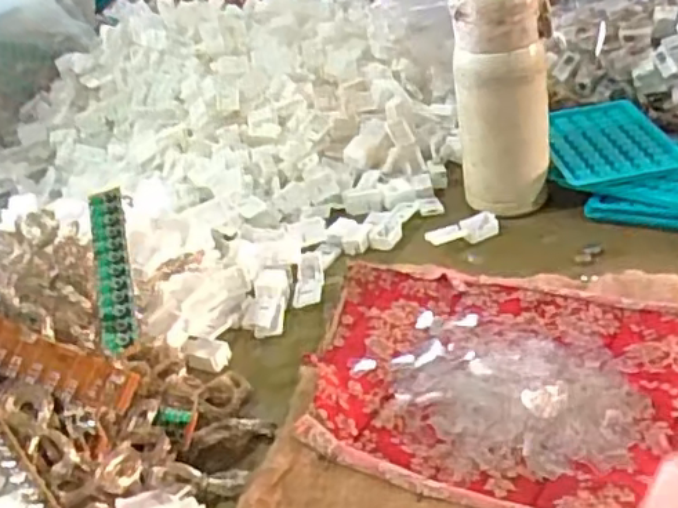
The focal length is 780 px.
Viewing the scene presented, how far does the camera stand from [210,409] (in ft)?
1.565

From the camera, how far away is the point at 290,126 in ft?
2.273

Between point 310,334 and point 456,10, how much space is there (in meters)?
0.243

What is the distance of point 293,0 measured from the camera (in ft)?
2.513

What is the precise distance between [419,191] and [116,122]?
1.057 ft

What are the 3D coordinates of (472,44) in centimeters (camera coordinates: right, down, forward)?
(9.3, -14.5, 53.4)

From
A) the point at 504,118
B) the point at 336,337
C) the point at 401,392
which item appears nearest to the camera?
the point at 401,392

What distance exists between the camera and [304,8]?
768mm

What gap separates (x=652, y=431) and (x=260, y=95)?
0.456m

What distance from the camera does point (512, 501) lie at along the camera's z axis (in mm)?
377

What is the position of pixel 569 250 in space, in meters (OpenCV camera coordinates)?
(0.171, -0.003, 0.569)

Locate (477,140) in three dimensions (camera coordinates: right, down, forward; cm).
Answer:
(10.2, -8.4, 57.2)

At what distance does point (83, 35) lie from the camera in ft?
2.734

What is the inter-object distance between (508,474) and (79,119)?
0.568 m

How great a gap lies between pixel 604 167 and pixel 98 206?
0.363 m

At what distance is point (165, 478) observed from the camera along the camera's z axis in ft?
1.375

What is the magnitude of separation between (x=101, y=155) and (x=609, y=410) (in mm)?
525

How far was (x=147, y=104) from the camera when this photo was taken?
76.4 centimetres

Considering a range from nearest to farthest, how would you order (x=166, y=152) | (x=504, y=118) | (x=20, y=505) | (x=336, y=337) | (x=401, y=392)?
1. (x=20, y=505)
2. (x=401, y=392)
3. (x=336, y=337)
4. (x=504, y=118)
5. (x=166, y=152)

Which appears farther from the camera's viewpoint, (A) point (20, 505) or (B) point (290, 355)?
(B) point (290, 355)

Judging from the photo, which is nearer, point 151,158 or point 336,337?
point 336,337

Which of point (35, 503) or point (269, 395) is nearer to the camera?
point (35, 503)

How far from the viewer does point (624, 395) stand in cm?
41.7
